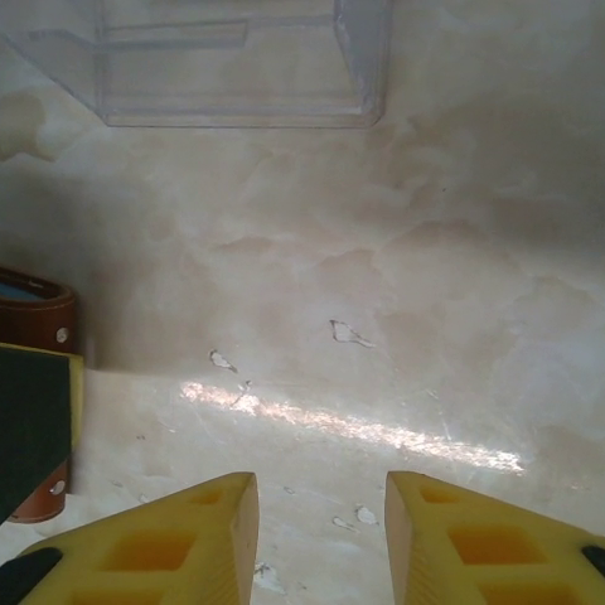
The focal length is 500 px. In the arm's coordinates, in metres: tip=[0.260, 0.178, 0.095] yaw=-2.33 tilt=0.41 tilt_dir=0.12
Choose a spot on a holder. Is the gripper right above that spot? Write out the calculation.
Holder: at (5, 303)
Going straight down, the gripper lands at: (399, 364)
Offset right in the image ≈ -0.136 m
Offset up in the image ≈ 0.021 m
Image right, in the arm's axes = (cos(yaw), sin(yaw)) = (cos(-2.33), sin(-2.33)) = (-0.688, -0.725)
Image up, in the arm's axes = (-sin(yaw), cos(yaw)) = (0.725, -0.688)
Move = offset right · image right + offset up · image up = -0.136 · (-0.688, -0.725) + 0.021 · (0.725, -0.688) = (0.109, 0.084) m
New position = tip + move = (0.260, 0.178) + (0.109, 0.084) = (0.369, 0.262) m
Length of the move = √(0.109² + 0.084²) = 0.138 m
Lined up (within 0.02 m)? 0.138 ≥ 0.02, so no
